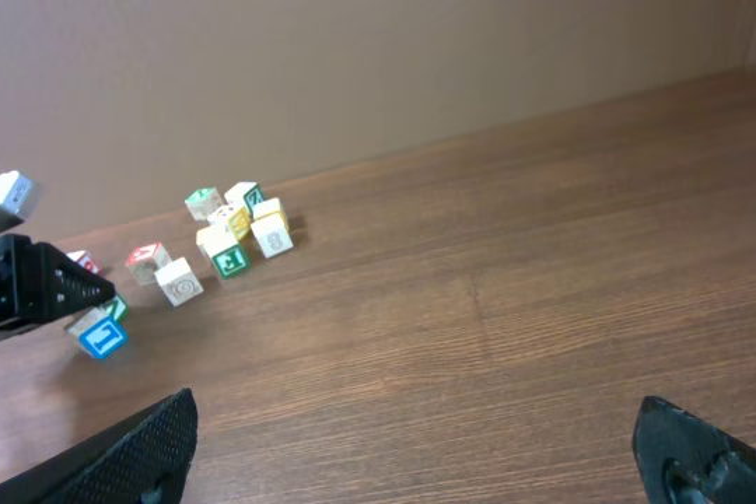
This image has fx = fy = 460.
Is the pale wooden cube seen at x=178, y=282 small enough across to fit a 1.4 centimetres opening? no
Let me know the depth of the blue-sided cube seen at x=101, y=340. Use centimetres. It's about 38.8 centimetres away.
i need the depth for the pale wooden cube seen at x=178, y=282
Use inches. The camera is 16.7 inches from the pale wooden cube seen at x=178, y=282.
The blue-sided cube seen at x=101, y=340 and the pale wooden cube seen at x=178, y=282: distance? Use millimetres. Somewhere around 77 millimetres.
